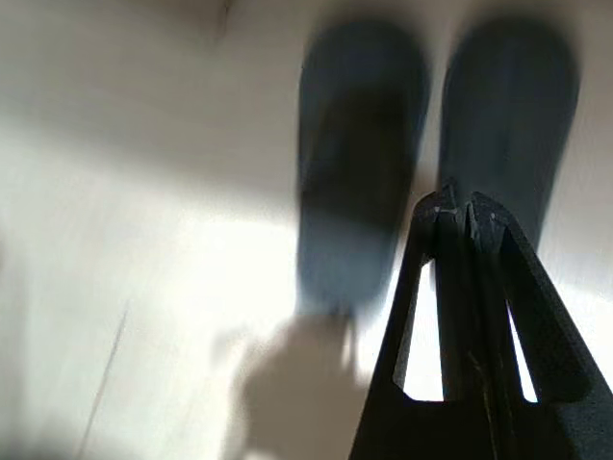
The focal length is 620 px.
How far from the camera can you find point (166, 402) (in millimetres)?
558

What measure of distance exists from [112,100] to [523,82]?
0.355 metres

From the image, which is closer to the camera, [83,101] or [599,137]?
[599,137]

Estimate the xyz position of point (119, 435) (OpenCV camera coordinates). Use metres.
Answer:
(-0.157, 0.177, 0.566)

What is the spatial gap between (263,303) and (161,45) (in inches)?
9.48

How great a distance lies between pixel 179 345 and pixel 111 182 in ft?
0.506

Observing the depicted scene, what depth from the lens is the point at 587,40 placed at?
479 mm

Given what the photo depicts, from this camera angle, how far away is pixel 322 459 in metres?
0.524

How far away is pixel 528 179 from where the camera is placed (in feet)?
1.592

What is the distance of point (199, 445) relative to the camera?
54.9 centimetres

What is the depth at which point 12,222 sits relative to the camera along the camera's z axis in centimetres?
59.6

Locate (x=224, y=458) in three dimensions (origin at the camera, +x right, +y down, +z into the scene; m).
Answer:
(-0.067, 0.194, 0.544)

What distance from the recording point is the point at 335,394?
52.4 cm

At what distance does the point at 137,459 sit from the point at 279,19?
0.396 m

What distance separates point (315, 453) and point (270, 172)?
0.240 meters

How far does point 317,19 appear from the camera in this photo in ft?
1.749

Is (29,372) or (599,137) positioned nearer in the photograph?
(599,137)

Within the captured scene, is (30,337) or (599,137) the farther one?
(30,337)

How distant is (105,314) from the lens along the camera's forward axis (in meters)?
0.573

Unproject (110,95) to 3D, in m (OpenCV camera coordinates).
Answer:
(-0.167, -0.117, 0.578)

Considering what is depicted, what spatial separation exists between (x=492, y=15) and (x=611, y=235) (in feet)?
0.677
